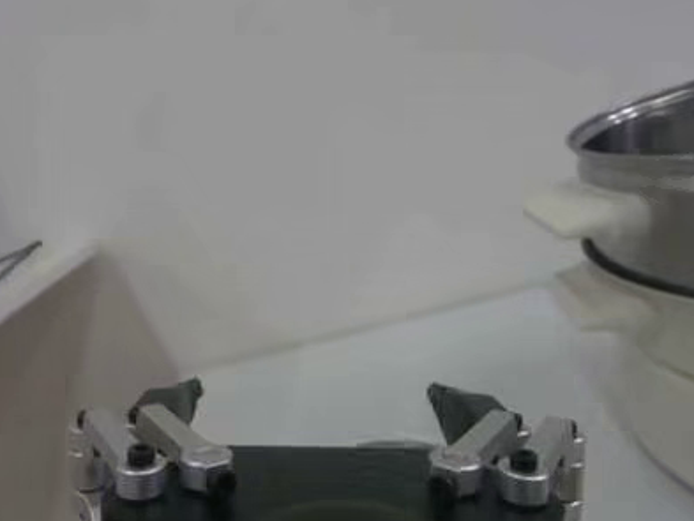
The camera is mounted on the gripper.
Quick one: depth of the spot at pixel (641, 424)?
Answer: about 412 mm
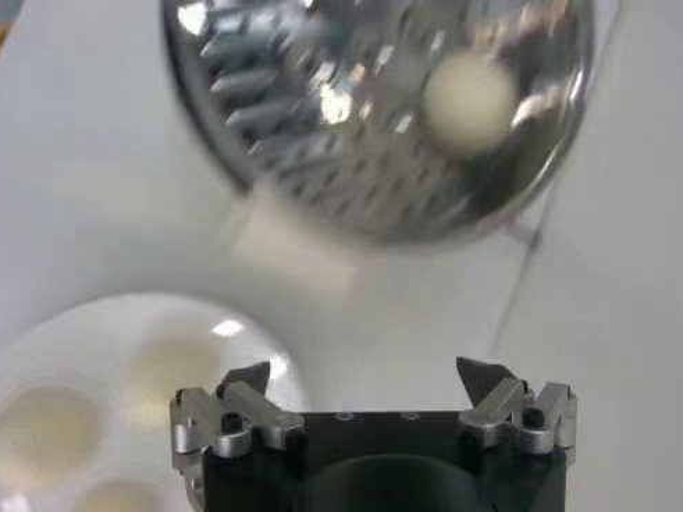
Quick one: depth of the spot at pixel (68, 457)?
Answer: about 412 mm
